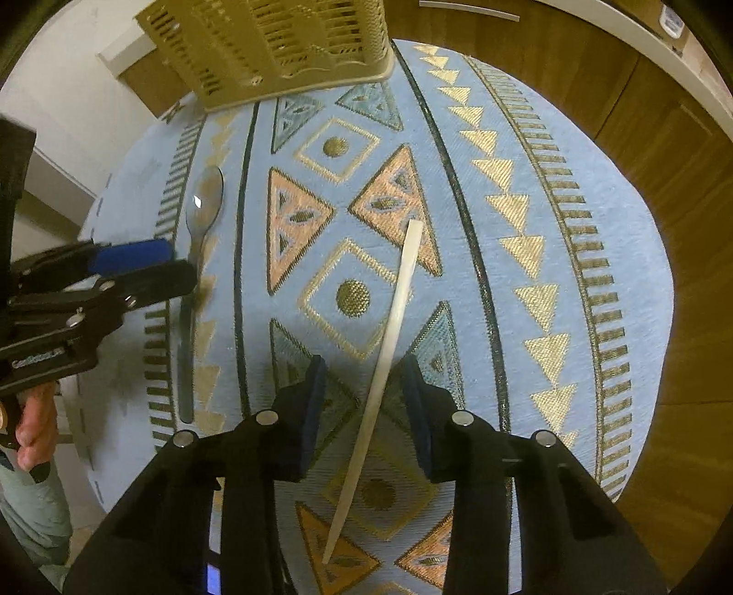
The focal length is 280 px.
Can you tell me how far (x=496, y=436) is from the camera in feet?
0.228

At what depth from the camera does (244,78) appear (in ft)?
0.552

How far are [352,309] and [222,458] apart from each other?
0.305 ft

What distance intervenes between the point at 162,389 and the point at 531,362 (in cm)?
22.4

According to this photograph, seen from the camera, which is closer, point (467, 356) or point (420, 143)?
point (467, 356)

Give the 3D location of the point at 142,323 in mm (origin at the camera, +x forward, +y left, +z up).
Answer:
(161, 166, -18)

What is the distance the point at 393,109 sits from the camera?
6.63 inches

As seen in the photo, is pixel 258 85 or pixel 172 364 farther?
pixel 258 85

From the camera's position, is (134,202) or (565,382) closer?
(565,382)

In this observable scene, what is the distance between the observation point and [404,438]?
12.3cm

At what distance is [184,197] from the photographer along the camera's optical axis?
0.590ft

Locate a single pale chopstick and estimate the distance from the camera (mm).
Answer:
(389, 339), 134 mm

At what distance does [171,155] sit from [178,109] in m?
0.102

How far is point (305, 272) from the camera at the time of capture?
0.148 m

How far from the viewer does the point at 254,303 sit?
149 millimetres

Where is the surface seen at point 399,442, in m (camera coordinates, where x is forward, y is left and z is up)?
(0.123, -0.016, -0.069)

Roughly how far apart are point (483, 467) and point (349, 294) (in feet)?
0.336

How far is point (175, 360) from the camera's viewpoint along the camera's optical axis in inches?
5.88
